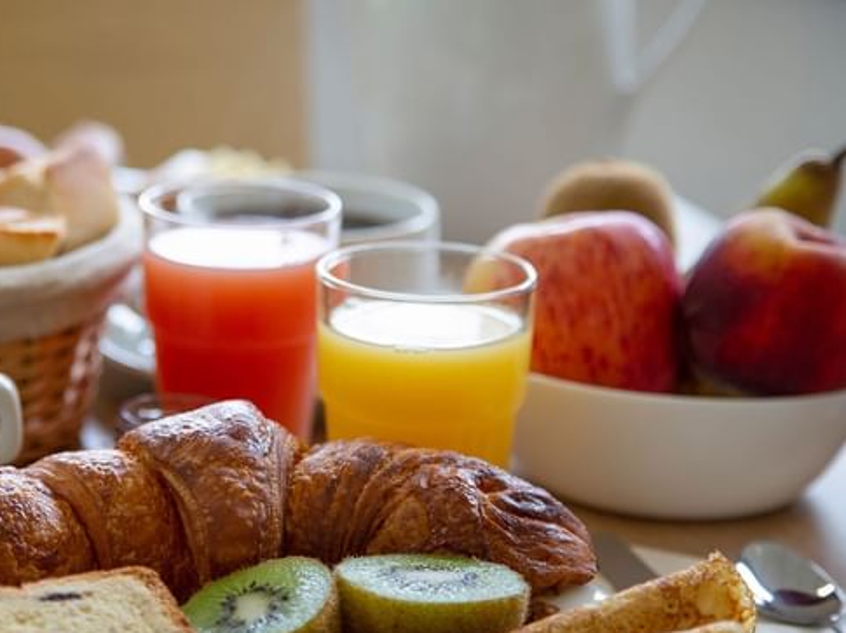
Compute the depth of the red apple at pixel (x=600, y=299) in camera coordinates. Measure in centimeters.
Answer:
approximately 70.5 centimeters
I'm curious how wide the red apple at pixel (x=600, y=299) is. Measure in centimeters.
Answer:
approximately 6.4 centimeters
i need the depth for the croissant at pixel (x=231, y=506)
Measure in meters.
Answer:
approximately 0.588 meters
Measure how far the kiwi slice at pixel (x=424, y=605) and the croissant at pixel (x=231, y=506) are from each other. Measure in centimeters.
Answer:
approximately 6.3 centimeters
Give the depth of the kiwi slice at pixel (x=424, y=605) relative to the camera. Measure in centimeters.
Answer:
approximately 55.5 centimeters
